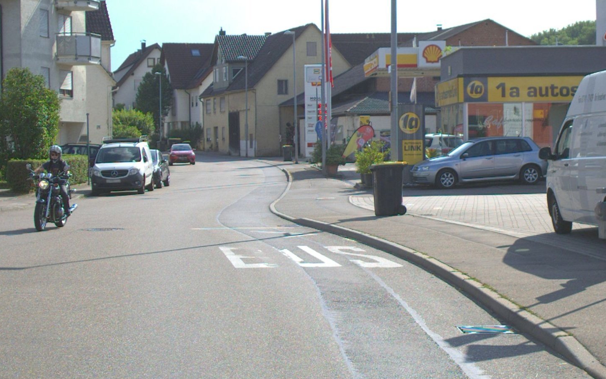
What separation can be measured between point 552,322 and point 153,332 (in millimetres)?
3345

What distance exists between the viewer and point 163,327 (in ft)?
40.8

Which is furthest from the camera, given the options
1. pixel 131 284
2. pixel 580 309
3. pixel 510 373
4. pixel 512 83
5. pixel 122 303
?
pixel 512 83

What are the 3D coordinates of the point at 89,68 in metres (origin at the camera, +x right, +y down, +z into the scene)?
(-10.93, -6.15, 73.60)

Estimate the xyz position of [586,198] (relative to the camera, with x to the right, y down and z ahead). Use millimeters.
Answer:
(4193, 138, 21309)

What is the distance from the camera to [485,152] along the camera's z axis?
43708 mm

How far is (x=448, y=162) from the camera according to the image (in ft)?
143

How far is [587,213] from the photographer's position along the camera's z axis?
2135 cm

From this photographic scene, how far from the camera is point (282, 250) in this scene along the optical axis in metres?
21.3

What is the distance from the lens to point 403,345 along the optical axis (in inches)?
450

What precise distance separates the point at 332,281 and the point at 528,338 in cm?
521

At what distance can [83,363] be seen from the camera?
10342mm

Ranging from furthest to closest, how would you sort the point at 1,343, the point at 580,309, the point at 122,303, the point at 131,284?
the point at 131,284, the point at 122,303, the point at 580,309, the point at 1,343

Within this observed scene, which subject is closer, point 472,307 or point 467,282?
point 472,307

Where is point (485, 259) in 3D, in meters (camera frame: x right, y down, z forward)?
(2.32, 0.88, 18.35)

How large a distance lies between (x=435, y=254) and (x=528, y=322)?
680cm

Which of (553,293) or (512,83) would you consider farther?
(512,83)

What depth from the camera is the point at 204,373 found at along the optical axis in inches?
393

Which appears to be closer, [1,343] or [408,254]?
[1,343]

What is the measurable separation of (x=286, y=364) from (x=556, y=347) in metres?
2.33

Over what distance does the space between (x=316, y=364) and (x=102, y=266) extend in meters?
8.71

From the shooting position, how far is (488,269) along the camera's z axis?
56.1 feet

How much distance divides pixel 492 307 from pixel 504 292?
291 mm
